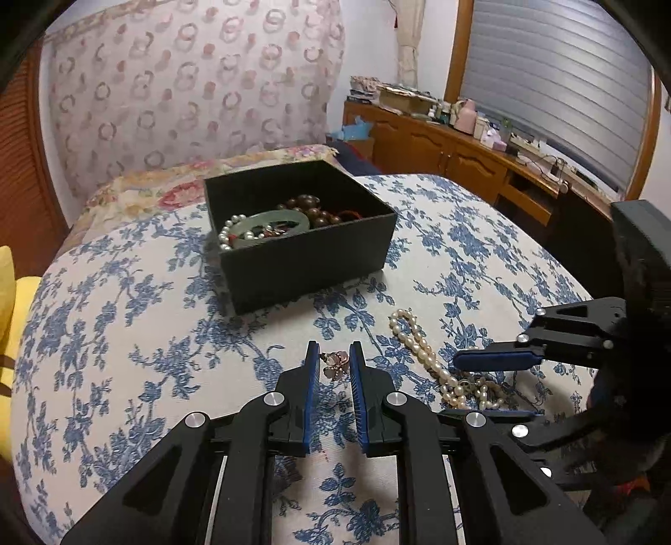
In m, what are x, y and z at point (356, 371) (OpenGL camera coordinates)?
(0.008, -0.034, -0.099)

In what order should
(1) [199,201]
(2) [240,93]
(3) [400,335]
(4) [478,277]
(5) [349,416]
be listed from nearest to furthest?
(5) [349,416], (3) [400,335], (4) [478,277], (1) [199,201], (2) [240,93]

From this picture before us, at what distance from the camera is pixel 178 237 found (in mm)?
232

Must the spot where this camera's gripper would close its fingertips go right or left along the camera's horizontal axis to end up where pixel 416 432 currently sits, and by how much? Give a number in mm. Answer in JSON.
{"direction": "right", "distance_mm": 24}

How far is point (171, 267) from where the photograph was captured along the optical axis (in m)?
0.200

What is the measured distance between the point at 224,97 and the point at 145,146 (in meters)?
0.679

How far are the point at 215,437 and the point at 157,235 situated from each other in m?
0.254

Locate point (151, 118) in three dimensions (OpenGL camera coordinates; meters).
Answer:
(-1.288, 1.176, -1.170)

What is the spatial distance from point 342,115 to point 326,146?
3.168 feet

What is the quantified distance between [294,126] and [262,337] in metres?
2.126

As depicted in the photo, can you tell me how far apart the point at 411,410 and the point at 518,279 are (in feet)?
0.829

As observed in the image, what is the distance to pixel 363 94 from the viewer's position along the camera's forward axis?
5.578 feet

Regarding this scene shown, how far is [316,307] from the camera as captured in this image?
7.39 inches

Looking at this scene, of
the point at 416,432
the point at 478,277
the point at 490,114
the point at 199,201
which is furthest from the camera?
the point at 490,114

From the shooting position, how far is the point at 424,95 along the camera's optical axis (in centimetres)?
137.7

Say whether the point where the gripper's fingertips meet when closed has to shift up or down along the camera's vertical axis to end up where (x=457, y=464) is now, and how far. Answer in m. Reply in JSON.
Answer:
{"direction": "down", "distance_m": 0.021}

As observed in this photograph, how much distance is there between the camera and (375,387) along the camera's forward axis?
0.089 meters

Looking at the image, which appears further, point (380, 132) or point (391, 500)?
point (380, 132)

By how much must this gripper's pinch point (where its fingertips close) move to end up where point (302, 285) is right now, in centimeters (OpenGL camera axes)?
(-2.3, 3.5, -5.3)

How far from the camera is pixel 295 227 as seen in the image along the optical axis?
0.212 m

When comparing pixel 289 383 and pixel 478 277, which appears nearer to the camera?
pixel 289 383

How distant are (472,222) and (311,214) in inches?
9.22

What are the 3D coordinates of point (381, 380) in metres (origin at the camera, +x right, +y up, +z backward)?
(0.018, -0.036, -0.093)

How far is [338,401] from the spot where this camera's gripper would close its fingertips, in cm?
3.4

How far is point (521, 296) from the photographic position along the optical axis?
220mm

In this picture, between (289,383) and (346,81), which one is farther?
(346,81)

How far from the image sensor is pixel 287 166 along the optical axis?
241mm
